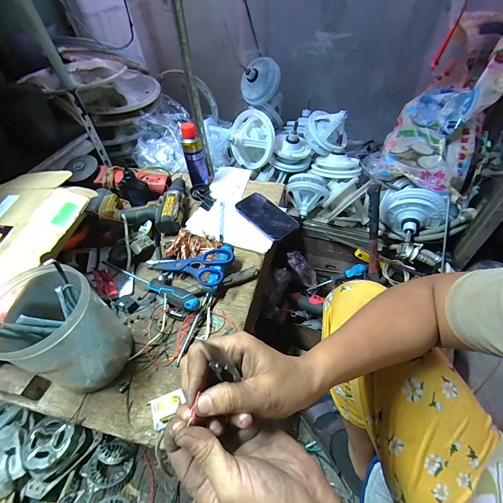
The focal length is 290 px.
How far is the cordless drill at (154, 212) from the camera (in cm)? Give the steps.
Edges: (87, 211), (187, 198)
True size across the view ≈ 25.4 cm
Apparent size = √((187 − 87)² + (211 − 198)²) = 101 px
Depth = focal length × true size ÷ apparent size = 290 × 25.4 ÷ 101 = 72.9 cm
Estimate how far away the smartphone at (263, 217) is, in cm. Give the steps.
Edges: (242, 199), (288, 234)
True size across the view ≈ 14.0 cm
Apparent size = √((288 − 242)² + (234 − 199)²) = 58 px
Depth = focal length × true size ÷ apparent size = 290 × 14.0 ÷ 58 = 70.0 cm
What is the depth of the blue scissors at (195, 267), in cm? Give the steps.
Edges: (150, 268), (233, 248)
True size across the view ≈ 17.5 cm
Apparent size = √((233 − 150)² + (268 − 248)²) = 85 px
Depth = focal length × true size ÷ apparent size = 290 × 17.5 ÷ 85 = 59.7 cm
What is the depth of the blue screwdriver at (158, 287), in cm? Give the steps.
Edges: (103, 263), (200, 304)
True size across the view ≈ 21.1 cm
Apparent size = √((200 − 103)² + (304 − 263)²) = 105 px
Depth = focal length × true size ÷ apparent size = 290 × 21.1 ÷ 105 = 58.3 cm
